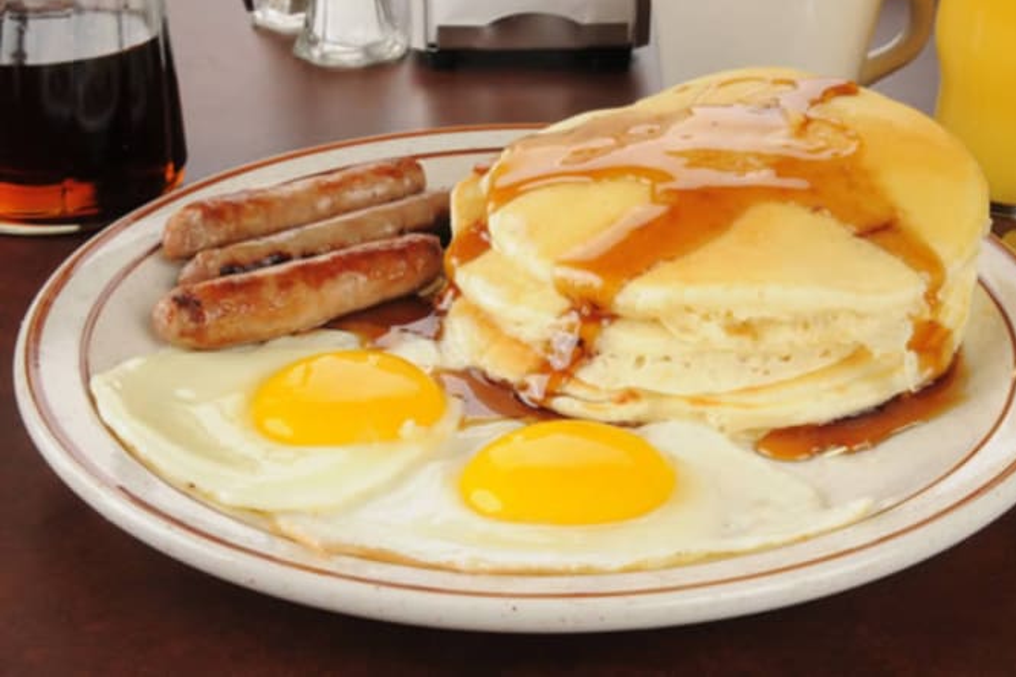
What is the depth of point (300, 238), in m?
0.699
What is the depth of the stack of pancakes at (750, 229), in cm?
63.6
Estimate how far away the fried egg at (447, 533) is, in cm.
58.5
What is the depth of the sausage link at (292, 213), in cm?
70.5
